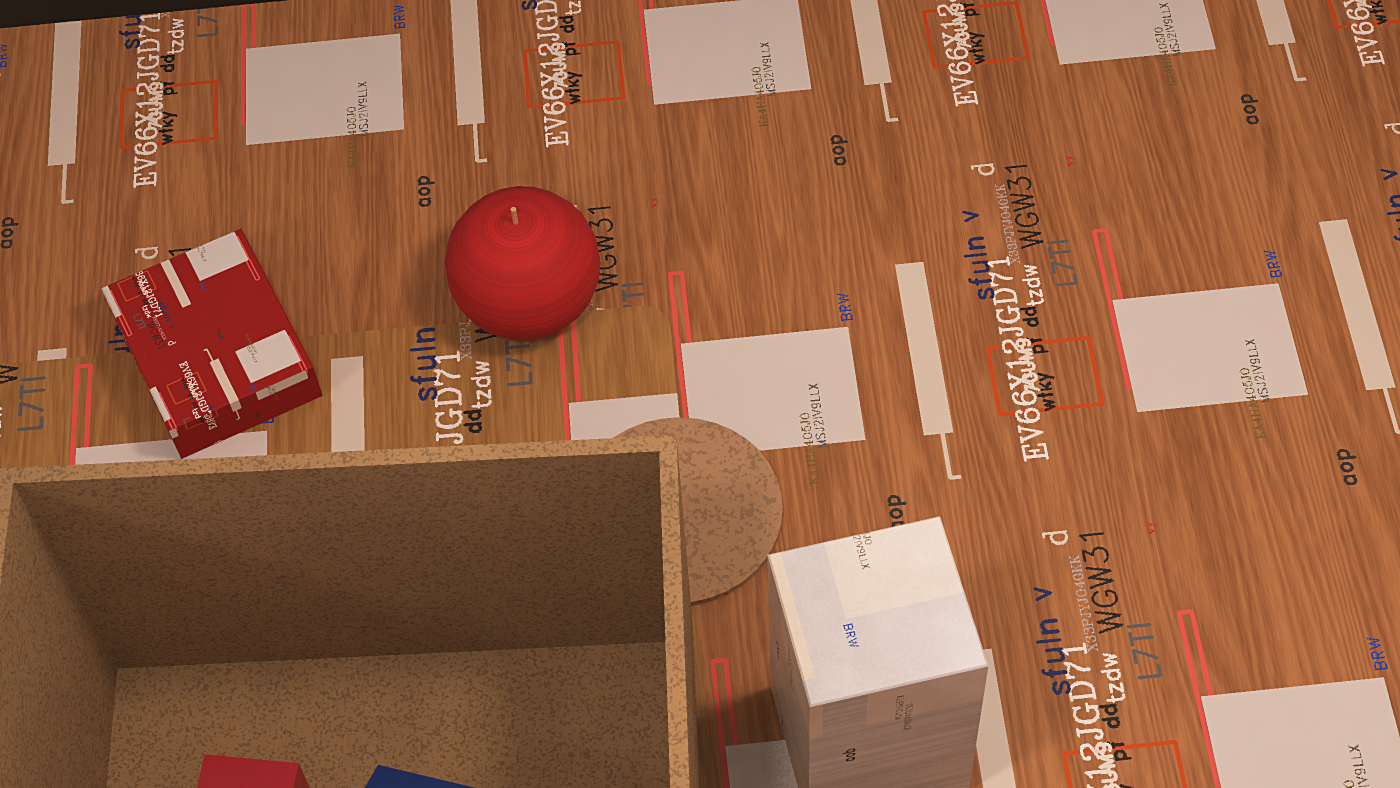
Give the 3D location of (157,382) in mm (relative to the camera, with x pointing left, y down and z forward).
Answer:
(249, -5, 1117)

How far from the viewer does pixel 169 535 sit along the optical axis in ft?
3.173

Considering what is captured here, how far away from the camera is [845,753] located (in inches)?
37.95

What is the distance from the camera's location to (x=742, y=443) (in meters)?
1.117

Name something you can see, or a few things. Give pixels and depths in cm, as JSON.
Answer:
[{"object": "box", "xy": [876, 661], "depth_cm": 92.5}]

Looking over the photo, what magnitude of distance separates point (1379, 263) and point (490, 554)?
46.1 centimetres

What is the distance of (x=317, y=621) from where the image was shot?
1037 mm

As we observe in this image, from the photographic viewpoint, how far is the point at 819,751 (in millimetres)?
956

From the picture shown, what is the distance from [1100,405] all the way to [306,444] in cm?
36.8

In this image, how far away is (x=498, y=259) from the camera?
1103 millimetres

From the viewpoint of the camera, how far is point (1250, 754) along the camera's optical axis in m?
1.034

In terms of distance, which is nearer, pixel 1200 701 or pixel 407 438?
pixel 1200 701

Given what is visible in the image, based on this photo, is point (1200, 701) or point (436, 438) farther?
point (436, 438)

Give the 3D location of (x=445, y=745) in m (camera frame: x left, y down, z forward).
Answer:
(0.109, 0.151, 1.045)

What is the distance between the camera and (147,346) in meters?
1.128

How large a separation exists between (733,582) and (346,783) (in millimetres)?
190

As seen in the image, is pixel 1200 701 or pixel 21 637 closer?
pixel 21 637

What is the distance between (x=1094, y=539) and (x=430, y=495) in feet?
1.039
